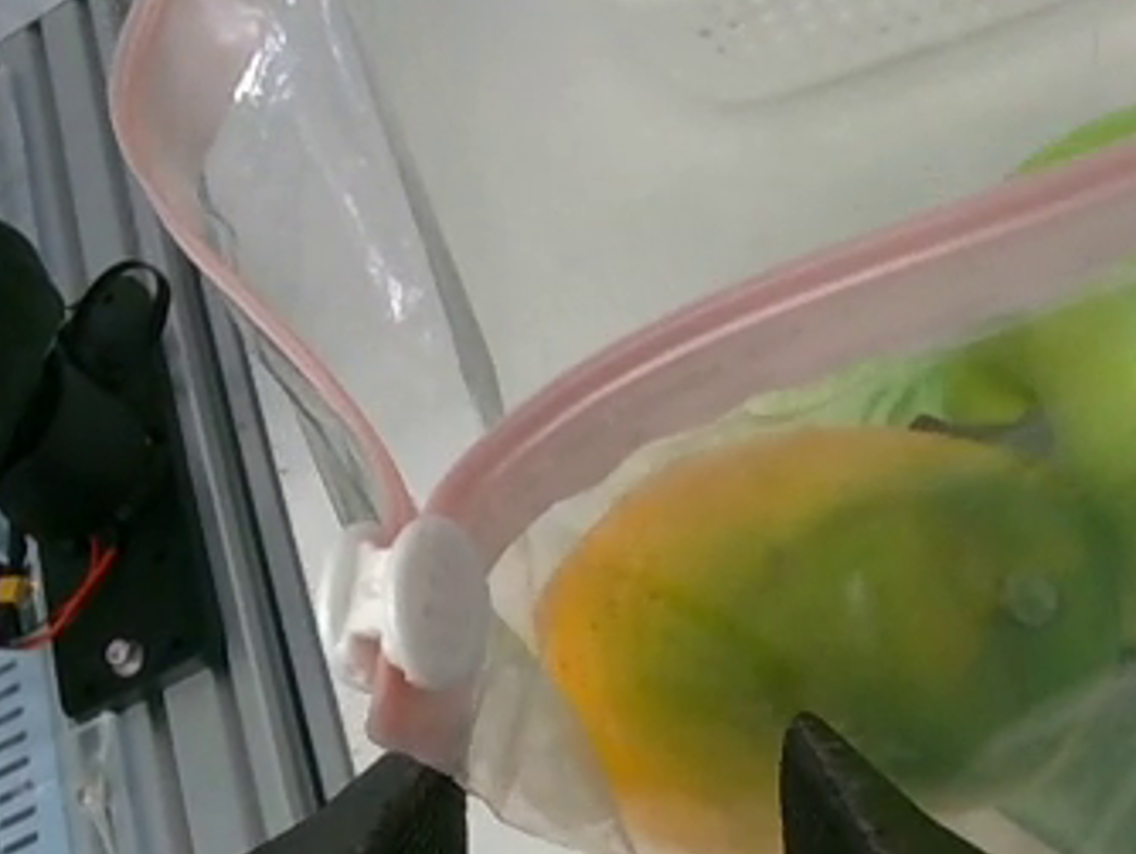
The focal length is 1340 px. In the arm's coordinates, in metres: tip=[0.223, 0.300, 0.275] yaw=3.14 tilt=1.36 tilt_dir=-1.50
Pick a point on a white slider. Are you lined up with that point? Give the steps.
White slider: at (420, 600)
Where the gripper would land, going straight down: (687, 841)
Gap right in the image ≈ -0.010 m
Gap up in the image ≈ 0.008 m
Image right, in the arm's axes = (cos(yaw), sin(yaw)) = (cos(3.14), sin(3.14)) = (-1.000, 0.002)
Image up, in the arm's axes = (-sin(yaw), cos(yaw)) = (-0.002, -1.000)
Move = gap right × image right + gap up × image up = -0.010 × (-1.000, 0.002) + 0.008 × (-0.002, -1.000) = (0.010, -0.008) m
New position = tip + move = (0.223, 0.300) + (0.010, -0.008) = (0.233, 0.292) m
Distance to move = √(0.010² + (-0.008)²) = 0.013 m
Lined up (within 0.02 m)? 0.013 < 0.02, so yes
